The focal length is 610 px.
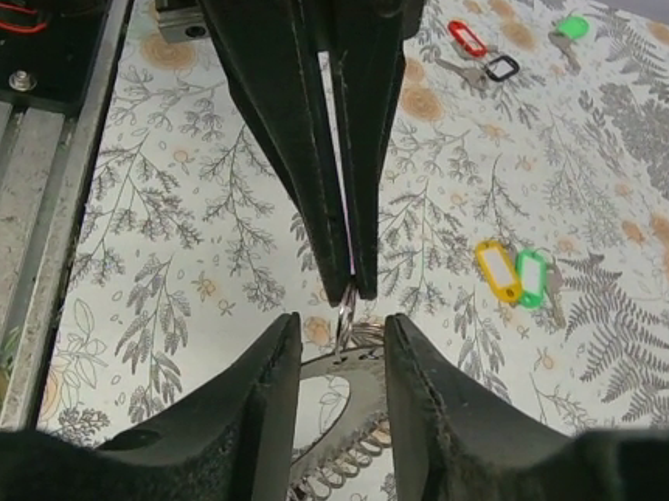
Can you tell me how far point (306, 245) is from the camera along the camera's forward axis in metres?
0.39

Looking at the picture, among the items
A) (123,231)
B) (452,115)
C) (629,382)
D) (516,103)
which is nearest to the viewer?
(123,231)

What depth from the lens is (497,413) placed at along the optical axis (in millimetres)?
85

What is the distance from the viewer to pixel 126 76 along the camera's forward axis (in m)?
0.41

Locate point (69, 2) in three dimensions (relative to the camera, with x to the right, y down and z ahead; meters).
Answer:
(-0.174, -0.163, 0.400)

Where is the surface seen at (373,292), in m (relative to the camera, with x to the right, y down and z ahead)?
(0.010, 0.011, 0.161)

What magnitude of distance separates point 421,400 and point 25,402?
0.26m

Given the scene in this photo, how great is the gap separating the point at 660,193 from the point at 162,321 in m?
0.46

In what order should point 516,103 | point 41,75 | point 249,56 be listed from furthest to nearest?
1. point 516,103
2. point 41,75
3. point 249,56

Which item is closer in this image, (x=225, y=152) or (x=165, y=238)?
(x=165, y=238)

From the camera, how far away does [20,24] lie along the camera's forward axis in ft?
1.29

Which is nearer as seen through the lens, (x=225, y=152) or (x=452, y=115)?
(x=225, y=152)

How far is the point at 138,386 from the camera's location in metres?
0.31

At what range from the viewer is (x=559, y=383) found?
1.314ft

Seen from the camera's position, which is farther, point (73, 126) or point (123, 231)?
point (73, 126)

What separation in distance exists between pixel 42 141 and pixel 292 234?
0.529ft

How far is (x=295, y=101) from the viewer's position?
0.13 metres

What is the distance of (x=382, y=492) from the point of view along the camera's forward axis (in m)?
0.33

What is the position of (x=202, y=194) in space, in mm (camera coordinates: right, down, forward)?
(-83, -35, 386)

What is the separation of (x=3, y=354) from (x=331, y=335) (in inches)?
6.83

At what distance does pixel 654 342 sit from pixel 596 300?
0.05m

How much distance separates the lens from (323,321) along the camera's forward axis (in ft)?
1.21

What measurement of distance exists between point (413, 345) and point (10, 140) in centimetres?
33.1
